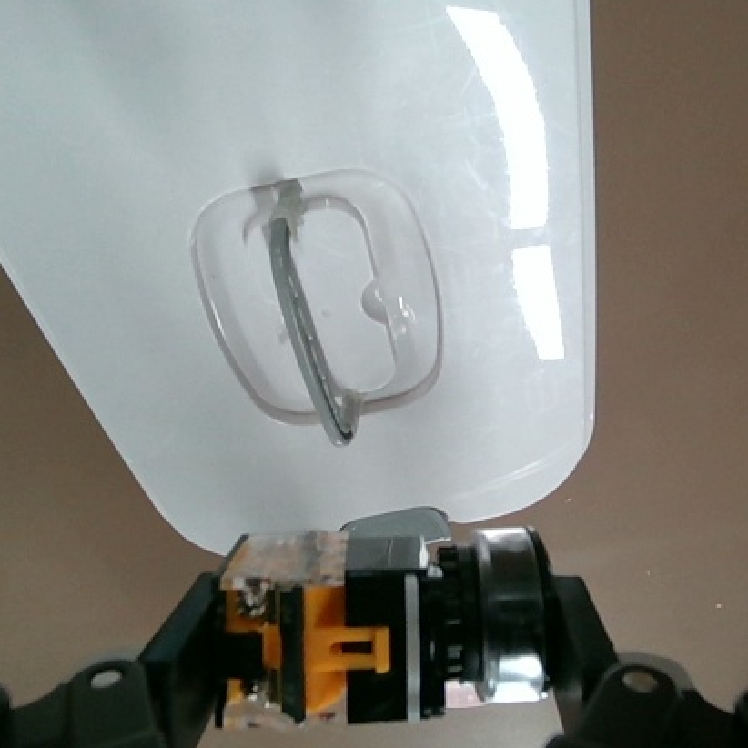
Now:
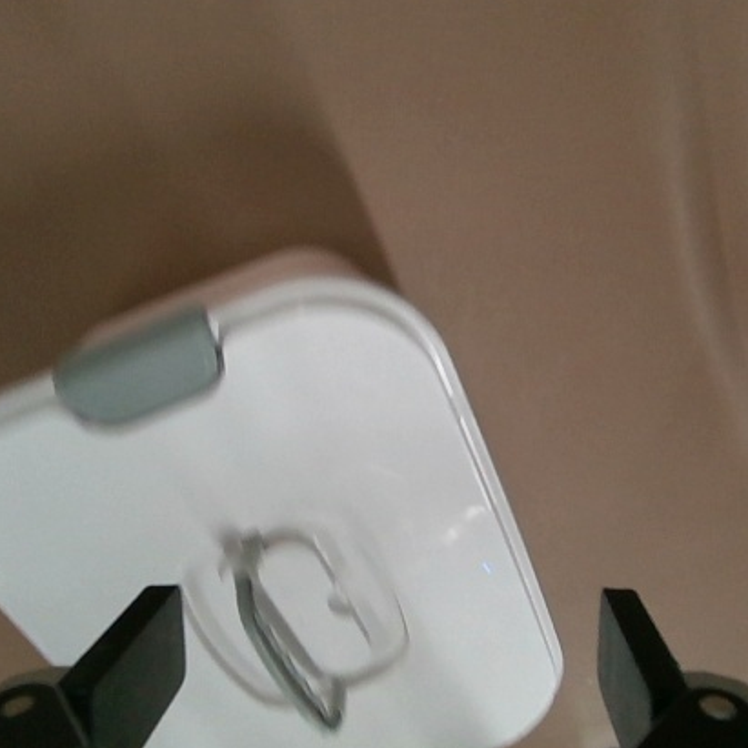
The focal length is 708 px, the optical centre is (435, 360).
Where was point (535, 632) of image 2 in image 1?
[577, 392]
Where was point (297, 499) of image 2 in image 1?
[358, 148]
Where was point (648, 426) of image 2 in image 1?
[716, 229]
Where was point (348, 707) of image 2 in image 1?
[358, 430]
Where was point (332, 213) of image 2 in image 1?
out of view
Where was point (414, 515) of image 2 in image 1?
[487, 209]
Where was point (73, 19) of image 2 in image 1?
out of view
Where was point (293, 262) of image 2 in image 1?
out of view
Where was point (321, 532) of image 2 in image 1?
[375, 203]
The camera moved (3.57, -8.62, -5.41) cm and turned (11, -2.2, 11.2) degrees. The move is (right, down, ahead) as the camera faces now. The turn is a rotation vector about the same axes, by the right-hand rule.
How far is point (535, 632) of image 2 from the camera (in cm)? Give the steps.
Match in image 1: (577, 392)
Lens distortion: small
Without the rotation = (577, 392) rotated by (-11, 2.2, -11.2) degrees = (626, 499)
Parallax in y = 499 - 632 = -133 px
Pixels from centre = 499 - 360 = 139 px
Depth = (focal length × move down - pixels from centre × move ahead) / parallax = (708 × (-8.62) - 139 × (-5.41)) / (-133) = (-6102.96 - (-751.99)) / (-133) = -5350.97 / (-133) = 40.2 cm
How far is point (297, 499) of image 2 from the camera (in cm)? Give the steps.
Match in image 1: (358, 148)
Lens distortion: small
Without the rotation = (358, 148) rotated by (-11, 2.2, -11.2) degrees = (362, 305)
Parallax in y = 305 - 499 = -194 px
Pixels from centre = 305 - 360 = -55 px
Depth = (focal length × move down - pixels from centre × move ahead) / parallax = (708 × (-8.62) - (-55) × (-5.41)) / (-194) = (-6102.96 - 297.55) / (-194) = -6400.51 / (-194) = 33.0 cm
